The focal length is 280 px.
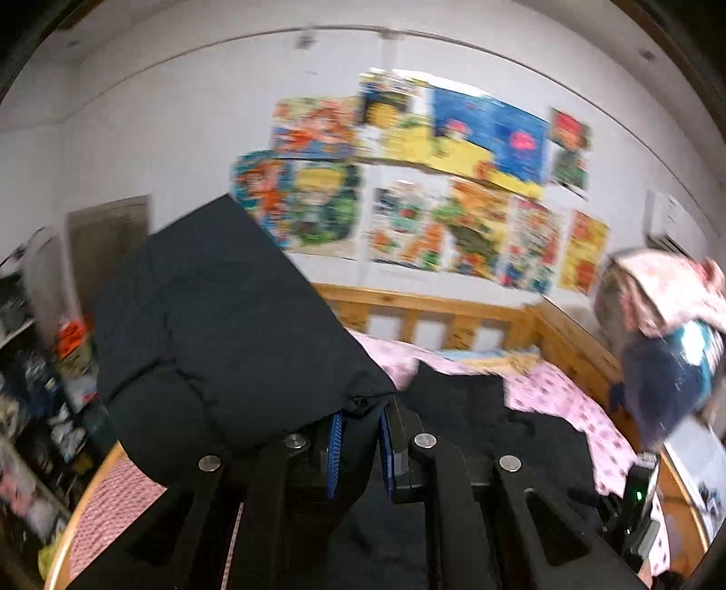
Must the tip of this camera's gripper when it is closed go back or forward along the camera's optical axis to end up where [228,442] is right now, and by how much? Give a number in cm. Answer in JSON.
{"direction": "back", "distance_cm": 4.7}

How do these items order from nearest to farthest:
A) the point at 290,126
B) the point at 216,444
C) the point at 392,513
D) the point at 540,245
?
the point at 216,444 → the point at 392,513 → the point at 290,126 → the point at 540,245

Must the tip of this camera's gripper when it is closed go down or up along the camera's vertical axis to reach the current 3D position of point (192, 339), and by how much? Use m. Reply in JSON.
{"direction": "up", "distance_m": 0.025}

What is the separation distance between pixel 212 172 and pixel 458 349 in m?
1.240

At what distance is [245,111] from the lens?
805 millimetres

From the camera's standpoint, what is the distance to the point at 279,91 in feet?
2.532

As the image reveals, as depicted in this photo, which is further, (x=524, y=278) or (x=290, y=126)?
(x=524, y=278)

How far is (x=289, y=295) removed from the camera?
13.0 cm

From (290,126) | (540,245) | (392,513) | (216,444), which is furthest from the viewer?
(540,245)

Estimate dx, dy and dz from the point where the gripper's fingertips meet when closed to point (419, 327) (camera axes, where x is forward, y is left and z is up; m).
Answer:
(0.968, -0.246, -0.014)

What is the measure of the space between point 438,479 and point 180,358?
0.103 meters

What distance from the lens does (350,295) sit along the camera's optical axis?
103.0 cm

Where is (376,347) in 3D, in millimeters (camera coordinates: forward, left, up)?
(565, -37, -65)

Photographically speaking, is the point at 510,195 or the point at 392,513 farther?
the point at 510,195

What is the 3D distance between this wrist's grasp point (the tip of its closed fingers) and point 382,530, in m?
0.225

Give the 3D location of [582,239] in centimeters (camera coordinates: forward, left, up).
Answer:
(92.0, -100.7, 34.0)

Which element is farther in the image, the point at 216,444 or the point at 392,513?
the point at 392,513

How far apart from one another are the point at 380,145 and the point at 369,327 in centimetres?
69.9

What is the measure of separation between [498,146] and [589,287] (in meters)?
0.794

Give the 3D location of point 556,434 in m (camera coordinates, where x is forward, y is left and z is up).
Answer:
(0.377, -0.357, -0.214)

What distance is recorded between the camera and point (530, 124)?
2.470ft

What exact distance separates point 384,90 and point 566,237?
0.948 m

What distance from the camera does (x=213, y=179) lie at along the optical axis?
36.28 inches

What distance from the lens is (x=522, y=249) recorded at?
3.188 ft

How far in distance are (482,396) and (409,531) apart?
302mm

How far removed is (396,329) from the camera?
1.112 m

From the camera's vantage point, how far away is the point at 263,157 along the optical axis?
2.911 feet
